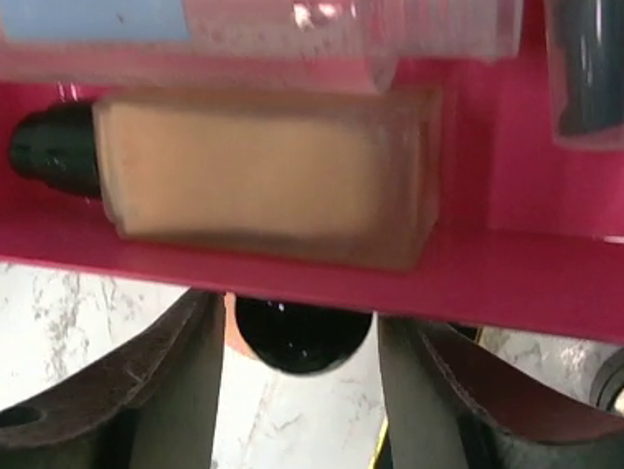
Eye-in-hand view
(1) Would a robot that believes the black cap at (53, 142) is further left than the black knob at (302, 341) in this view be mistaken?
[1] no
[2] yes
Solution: 1
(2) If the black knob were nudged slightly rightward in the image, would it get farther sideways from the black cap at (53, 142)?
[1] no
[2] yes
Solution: 2
